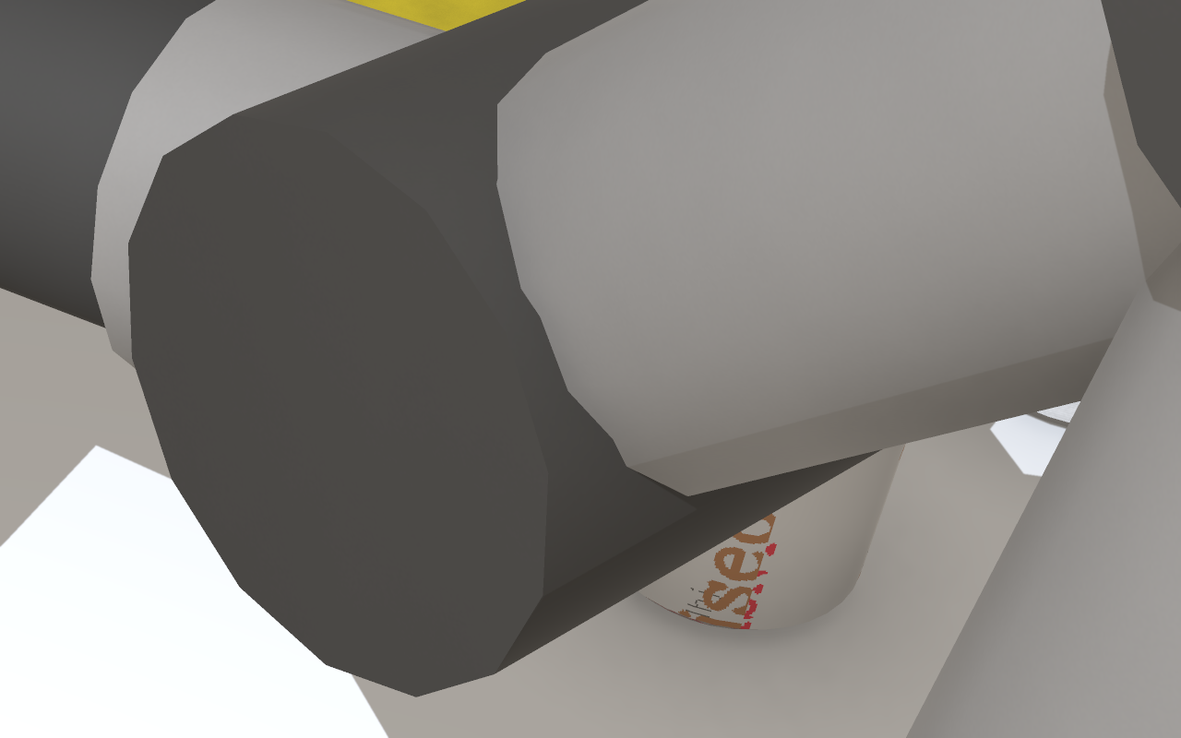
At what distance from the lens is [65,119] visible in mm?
547

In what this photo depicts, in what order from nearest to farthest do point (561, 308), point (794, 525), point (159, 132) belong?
point (561, 308) → point (159, 132) → point (794, 525)

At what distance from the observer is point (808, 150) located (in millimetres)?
404

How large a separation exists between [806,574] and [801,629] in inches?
0.94

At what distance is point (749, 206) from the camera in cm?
41.7

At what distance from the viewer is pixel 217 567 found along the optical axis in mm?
710

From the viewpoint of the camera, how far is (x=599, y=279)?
45.3 cm

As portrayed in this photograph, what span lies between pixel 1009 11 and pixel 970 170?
2.1 cm

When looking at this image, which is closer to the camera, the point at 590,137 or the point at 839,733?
the point at 590,137

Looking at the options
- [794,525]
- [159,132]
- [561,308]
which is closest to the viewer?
[561,308]

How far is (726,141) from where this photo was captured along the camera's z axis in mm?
421

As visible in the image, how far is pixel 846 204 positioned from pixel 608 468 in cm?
9.3

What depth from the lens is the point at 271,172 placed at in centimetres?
49.1

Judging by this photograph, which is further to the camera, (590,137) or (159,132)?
(159,132)

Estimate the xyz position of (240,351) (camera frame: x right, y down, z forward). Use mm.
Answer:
(-56, -3, 514)

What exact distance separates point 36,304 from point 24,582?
0.096 metres

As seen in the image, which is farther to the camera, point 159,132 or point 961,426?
point 159,132

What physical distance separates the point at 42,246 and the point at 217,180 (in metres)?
0.065

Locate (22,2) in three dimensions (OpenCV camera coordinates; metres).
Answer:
(-0.100, -0.065, 0.561)

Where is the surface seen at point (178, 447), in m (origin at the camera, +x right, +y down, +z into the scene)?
(-0.069, 0.013, 0.536)

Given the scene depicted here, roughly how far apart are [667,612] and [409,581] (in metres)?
0.231

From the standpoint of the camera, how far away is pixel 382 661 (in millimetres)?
517

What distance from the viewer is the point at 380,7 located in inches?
89.93
